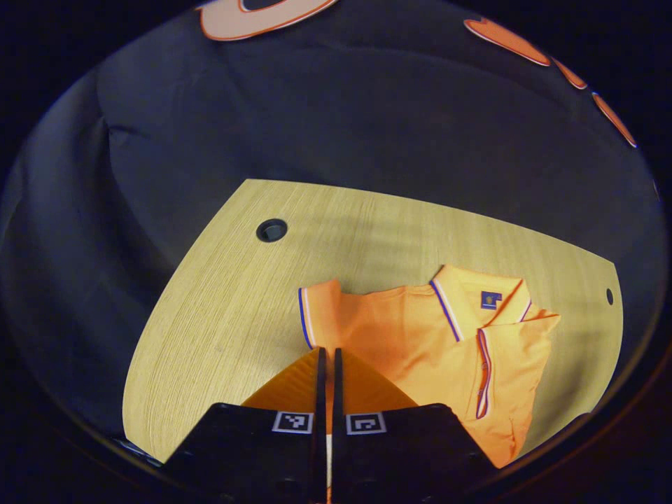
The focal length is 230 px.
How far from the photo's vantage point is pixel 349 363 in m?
0.12

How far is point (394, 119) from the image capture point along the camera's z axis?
27.2 cm

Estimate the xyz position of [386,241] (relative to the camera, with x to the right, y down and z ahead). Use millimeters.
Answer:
(81, -19, 356)

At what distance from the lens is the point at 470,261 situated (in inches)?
12.65

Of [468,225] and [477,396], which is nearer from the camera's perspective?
[477,396]

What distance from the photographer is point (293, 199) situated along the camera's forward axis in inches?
17.21

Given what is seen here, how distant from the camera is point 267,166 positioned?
16.65 inches

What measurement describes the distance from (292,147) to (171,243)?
48.2cm

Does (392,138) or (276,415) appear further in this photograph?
(392,138)

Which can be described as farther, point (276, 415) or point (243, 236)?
point (243, 236)

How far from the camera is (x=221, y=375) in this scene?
22.6 centimetres

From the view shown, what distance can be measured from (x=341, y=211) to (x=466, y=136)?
266 millimetres

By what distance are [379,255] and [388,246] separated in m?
0.03

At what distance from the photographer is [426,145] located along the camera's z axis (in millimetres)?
298

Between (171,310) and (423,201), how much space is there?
0.51 m

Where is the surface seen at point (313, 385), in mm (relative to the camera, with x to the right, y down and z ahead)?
(-11, 76, 93)

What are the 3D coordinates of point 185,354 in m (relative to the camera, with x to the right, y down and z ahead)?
(-0.219, 0.169, 0.241)

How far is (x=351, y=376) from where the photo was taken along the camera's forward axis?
106 millimetres

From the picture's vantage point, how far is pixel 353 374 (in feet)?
0.35

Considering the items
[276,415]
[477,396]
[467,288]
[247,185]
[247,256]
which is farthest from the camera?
[247,185]

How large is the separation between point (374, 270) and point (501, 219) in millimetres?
313

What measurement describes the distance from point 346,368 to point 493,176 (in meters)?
0.40

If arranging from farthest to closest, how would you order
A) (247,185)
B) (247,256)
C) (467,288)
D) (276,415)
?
1. (247,185)
2. (247,256)
3. (467,288)
4. (276,415)
